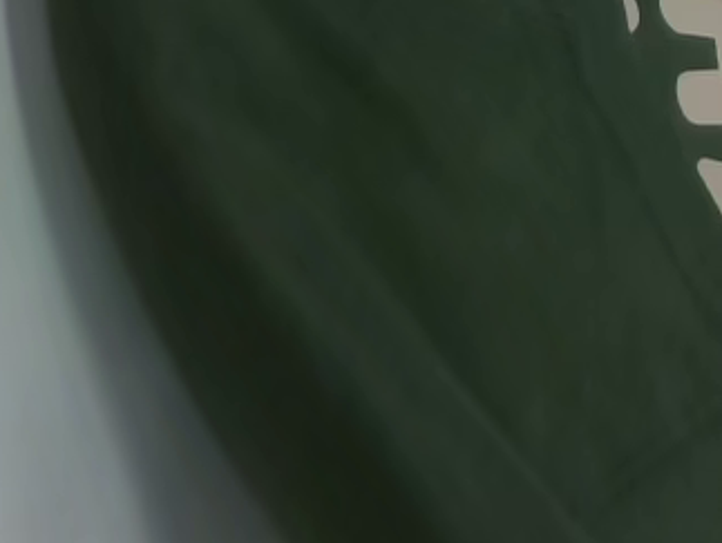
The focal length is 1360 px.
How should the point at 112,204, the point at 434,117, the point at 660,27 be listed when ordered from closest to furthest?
the point at 112,204 < the point at 434,117 < the point at 660,27

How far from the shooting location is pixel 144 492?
0.19m

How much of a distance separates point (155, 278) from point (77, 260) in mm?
12

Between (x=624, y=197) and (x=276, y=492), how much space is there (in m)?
0.10

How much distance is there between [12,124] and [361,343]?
61 mm

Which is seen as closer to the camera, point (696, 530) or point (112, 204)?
point (112, 204)

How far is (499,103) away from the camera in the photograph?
0.25 m

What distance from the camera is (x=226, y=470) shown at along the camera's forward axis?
0.671 ft

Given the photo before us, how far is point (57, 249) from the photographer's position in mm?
194

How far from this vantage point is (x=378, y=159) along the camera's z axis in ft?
0.74

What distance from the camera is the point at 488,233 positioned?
0.24 meters

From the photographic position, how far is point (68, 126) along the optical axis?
200 millimetres

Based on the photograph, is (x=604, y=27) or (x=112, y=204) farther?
(x=604, y=27)

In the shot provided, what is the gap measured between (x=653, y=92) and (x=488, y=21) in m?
0.05

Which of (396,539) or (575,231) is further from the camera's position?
(575,231)

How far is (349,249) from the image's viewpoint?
0.706ft

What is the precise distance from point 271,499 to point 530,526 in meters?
0.04

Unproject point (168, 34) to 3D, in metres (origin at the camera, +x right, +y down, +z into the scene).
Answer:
(-0.029, -0.036, 0.202)

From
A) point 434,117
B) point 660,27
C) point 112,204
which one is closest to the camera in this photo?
point 112,204

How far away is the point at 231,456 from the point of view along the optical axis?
0.672 feet

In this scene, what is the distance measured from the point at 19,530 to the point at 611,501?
111 mm

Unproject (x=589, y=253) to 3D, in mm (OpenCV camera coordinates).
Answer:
(43, -3, 260)

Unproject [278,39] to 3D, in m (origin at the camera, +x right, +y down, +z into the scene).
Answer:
(-0.013, -0.037, 0.217)
